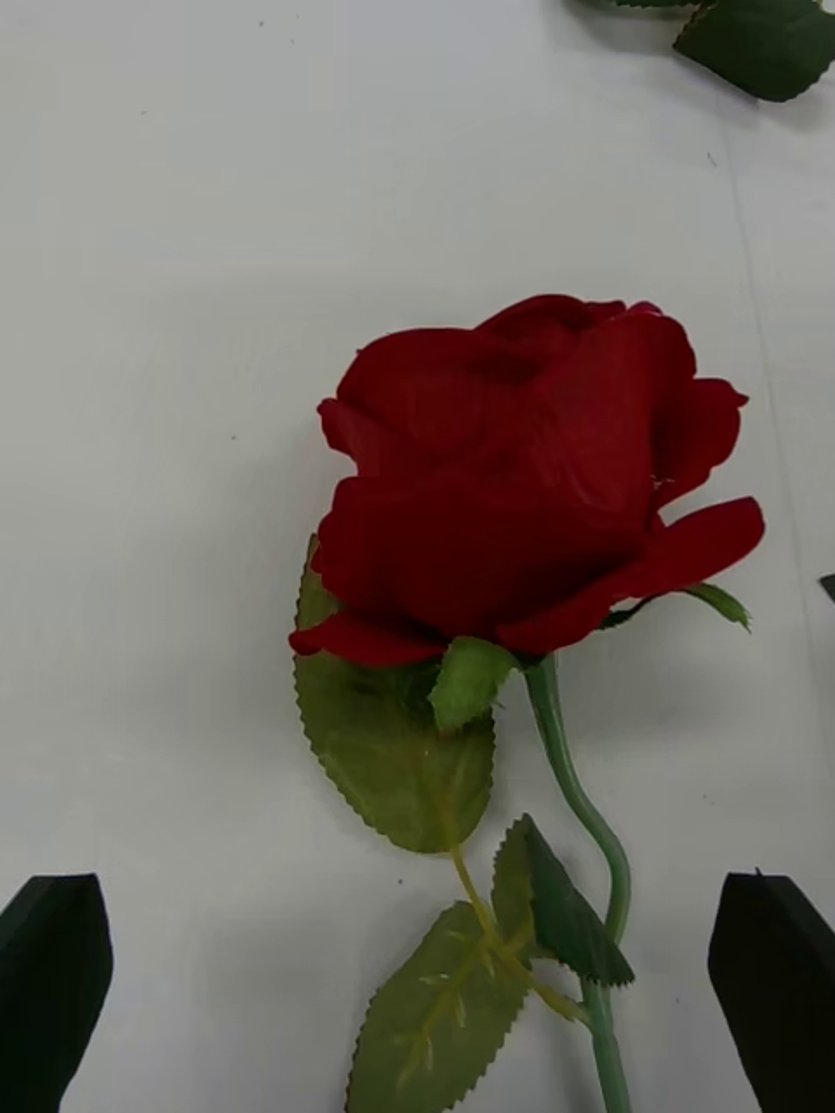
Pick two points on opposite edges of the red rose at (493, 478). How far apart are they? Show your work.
Actual span ≈ 7.0 cm
Edge pixels: (336, 491), (724, 459)
Span in the image = √((724 - 336)² + (491 - 459)²) = 389 px
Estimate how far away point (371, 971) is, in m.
0.156
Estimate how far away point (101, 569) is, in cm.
16.8
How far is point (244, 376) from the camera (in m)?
0.180
